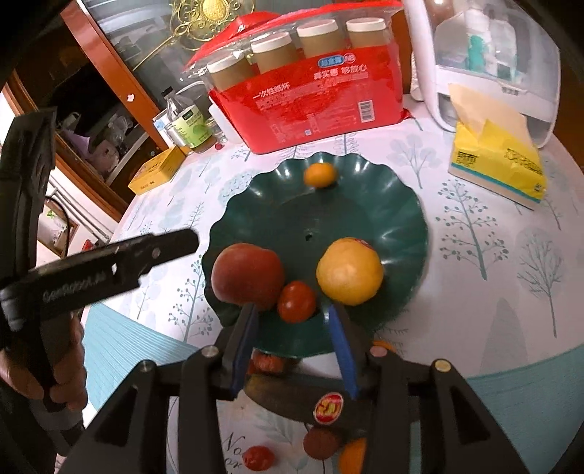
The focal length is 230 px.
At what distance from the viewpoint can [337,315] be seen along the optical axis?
0.337 ft

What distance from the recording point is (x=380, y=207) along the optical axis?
8.65 inches

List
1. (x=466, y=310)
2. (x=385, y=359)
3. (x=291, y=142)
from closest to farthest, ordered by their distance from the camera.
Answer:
(x=385, y=359), (x=466, y=310), (x=291, y=142)

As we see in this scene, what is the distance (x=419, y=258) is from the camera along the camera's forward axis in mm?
163

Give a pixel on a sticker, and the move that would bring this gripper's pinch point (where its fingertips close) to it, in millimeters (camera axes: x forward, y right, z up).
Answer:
(329, 407), offset (-4, 24, -72)

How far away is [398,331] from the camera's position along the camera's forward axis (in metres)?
0.164

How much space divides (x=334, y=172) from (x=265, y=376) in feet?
0.732

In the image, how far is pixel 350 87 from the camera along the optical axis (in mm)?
241

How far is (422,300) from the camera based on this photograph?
16.8cm

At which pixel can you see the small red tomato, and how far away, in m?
(296, 301), 0.180 m

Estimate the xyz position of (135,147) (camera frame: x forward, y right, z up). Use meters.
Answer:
(1.110, -1.062, 0.698)

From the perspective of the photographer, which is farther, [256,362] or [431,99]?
[431,99]

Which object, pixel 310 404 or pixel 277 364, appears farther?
pixel 277 364

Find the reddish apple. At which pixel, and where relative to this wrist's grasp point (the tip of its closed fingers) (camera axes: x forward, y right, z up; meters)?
[248, 274], offset (0.044, -0.036, 0.018)

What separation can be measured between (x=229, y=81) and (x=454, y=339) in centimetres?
38.9

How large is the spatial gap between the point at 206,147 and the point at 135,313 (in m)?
0.410

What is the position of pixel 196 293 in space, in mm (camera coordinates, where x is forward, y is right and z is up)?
(261, -122, -54)

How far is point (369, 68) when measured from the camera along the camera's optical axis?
0.210 meters

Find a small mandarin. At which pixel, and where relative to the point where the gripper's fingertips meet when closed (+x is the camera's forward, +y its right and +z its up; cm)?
(320, 175), offset (11.2, 3.0, 12.2)

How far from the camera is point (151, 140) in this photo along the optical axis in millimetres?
1222

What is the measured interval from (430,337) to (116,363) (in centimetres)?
44.1

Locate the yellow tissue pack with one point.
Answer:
(496, 160)
